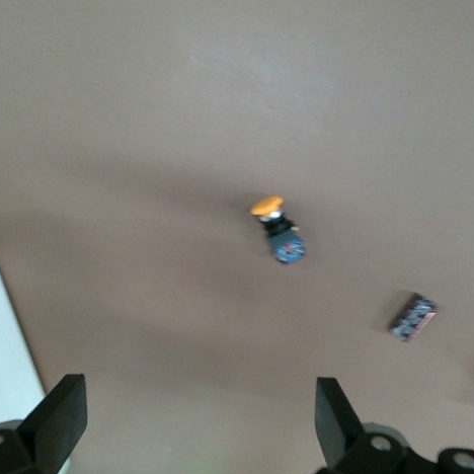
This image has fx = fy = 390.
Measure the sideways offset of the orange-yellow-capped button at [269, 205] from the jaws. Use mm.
right by 60 mm

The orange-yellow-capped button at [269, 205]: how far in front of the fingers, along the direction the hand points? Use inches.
about 12.1 in

